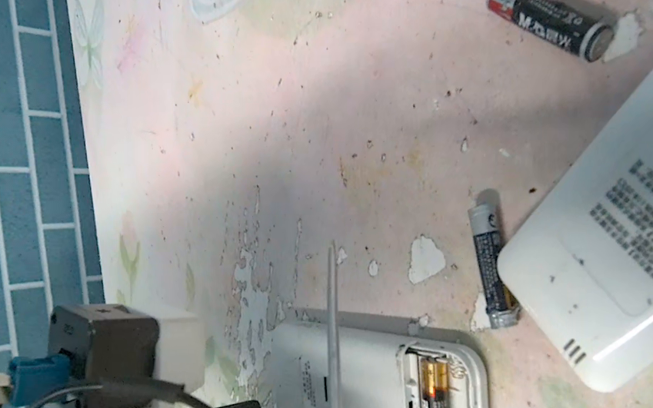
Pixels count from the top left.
[INFO] point (86, 339) z-depth: 16.5 cm
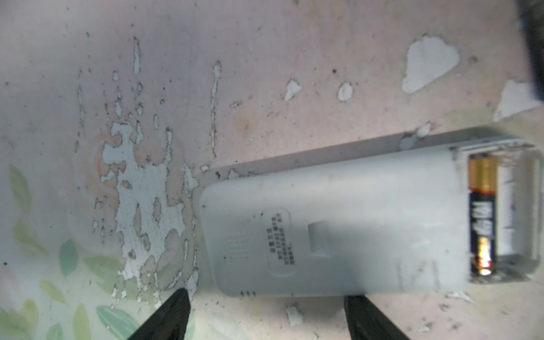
[INFO] point (486, 328) z-depth: 8.8 cm
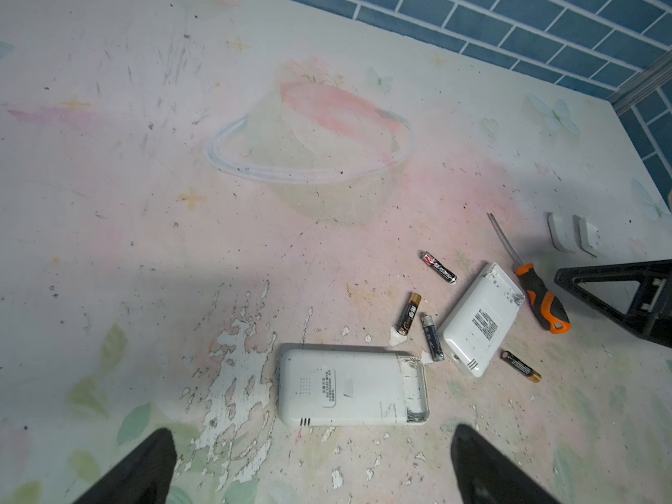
[INFO] point (149, 405) z-depth: 18.4 cm
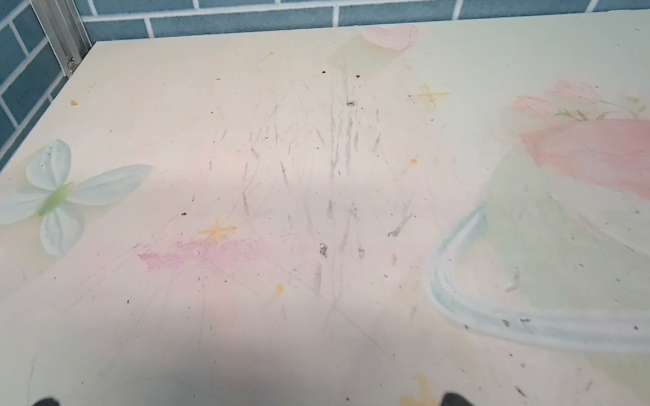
[INFO] point (648, 152) z-depth: 28.9 cm
